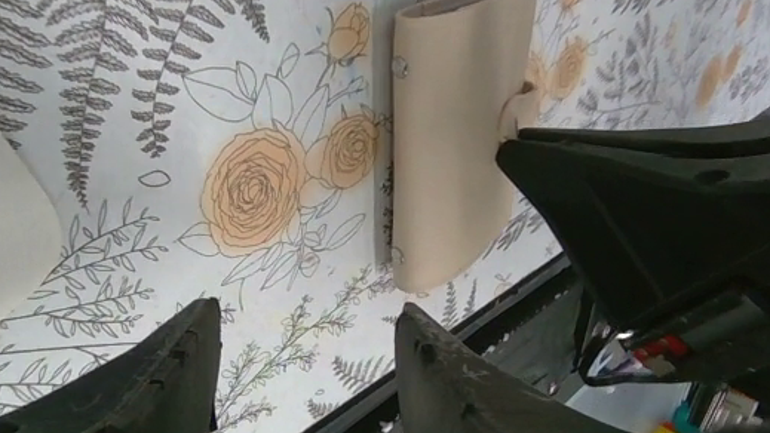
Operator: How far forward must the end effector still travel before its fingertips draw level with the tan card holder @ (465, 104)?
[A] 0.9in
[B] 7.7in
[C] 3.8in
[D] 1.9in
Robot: [C]
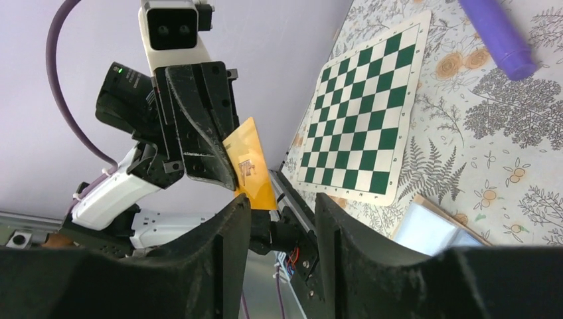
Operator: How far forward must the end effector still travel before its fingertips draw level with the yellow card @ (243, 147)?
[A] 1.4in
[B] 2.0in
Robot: [B]
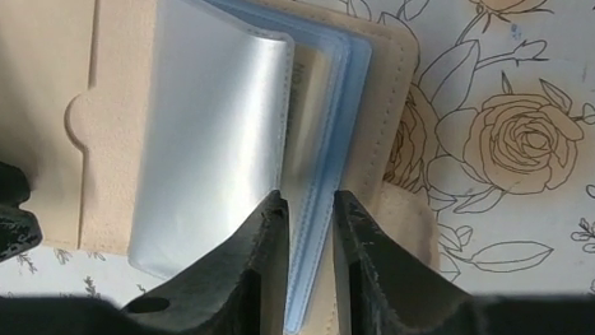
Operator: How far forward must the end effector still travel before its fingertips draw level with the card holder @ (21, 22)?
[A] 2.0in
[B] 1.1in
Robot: [A]
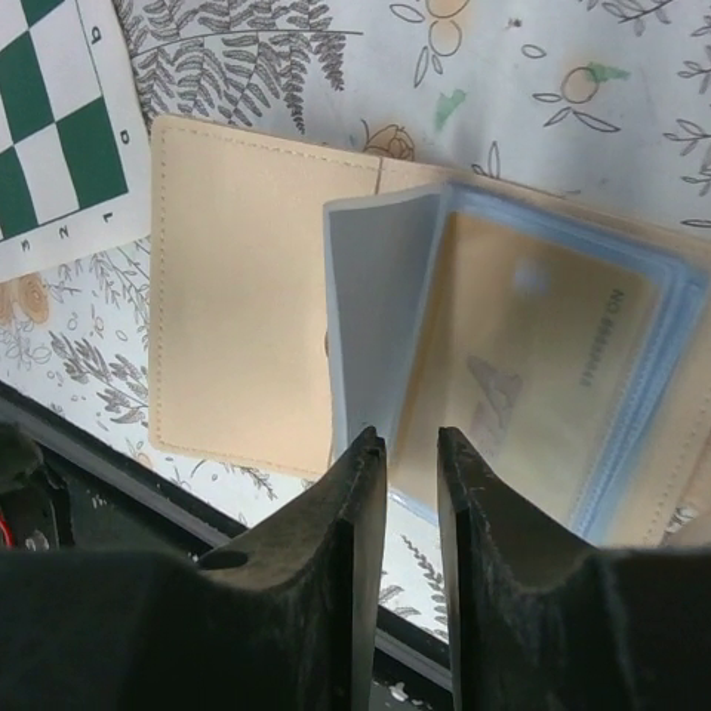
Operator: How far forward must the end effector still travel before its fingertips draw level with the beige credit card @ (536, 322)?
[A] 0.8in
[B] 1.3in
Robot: [B]
